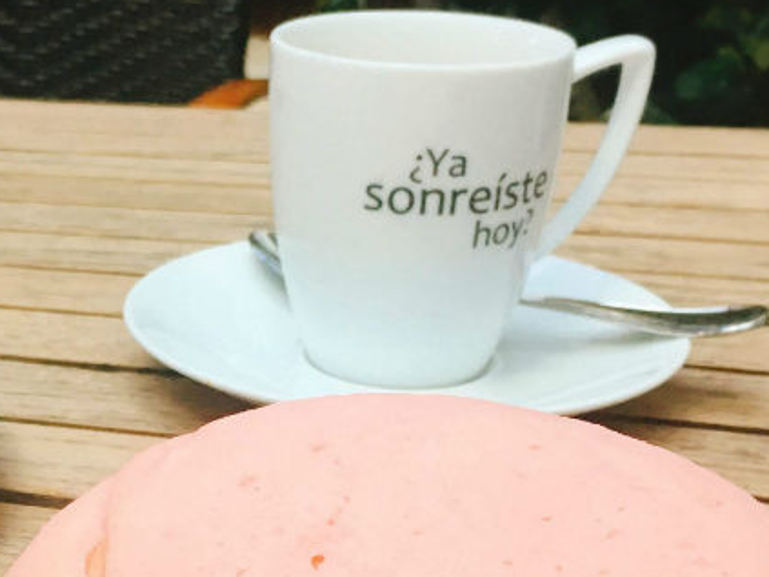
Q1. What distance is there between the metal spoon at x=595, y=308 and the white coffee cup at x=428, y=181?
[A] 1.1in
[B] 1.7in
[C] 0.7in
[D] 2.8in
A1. D

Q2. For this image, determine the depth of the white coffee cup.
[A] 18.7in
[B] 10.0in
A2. A

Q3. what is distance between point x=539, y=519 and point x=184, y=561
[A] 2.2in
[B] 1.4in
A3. A

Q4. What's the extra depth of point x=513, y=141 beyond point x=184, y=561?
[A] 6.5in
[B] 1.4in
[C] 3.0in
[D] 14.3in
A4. A

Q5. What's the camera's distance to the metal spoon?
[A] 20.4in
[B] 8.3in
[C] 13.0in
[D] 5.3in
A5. A

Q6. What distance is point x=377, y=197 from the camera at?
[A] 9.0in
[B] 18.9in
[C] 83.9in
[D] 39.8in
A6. B

